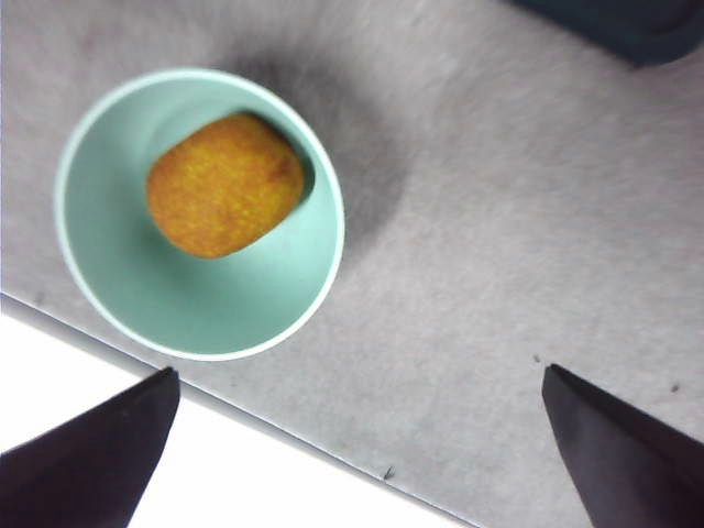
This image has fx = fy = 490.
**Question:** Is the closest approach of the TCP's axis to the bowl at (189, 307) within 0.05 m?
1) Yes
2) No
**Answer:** 2) No

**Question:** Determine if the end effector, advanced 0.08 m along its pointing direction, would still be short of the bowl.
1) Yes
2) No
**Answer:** 1) Yes

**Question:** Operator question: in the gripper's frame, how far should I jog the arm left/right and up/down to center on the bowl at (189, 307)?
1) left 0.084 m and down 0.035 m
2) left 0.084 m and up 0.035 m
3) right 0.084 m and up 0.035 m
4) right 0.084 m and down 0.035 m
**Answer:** 1) left 0.084 m and down 0.035 m

